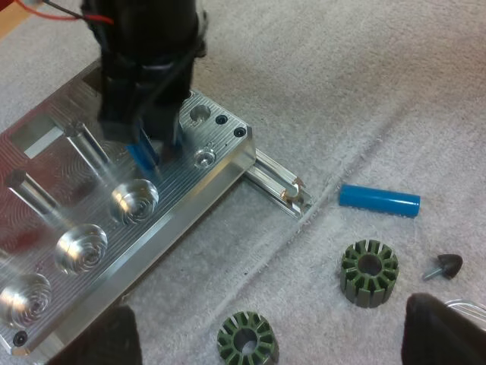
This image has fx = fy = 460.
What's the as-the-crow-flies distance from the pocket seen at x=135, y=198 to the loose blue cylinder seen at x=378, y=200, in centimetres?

Around 19.9 centimetres

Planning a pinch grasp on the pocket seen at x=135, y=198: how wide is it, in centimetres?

Around 4.0 centimetres

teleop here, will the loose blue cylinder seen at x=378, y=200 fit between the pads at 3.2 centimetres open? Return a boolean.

True

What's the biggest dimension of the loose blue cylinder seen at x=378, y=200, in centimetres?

Around 6.4 centimetres

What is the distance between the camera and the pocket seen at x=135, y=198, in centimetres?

Around 36.8 centimetres

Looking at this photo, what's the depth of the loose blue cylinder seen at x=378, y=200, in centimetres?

Around 38.8 centimetres

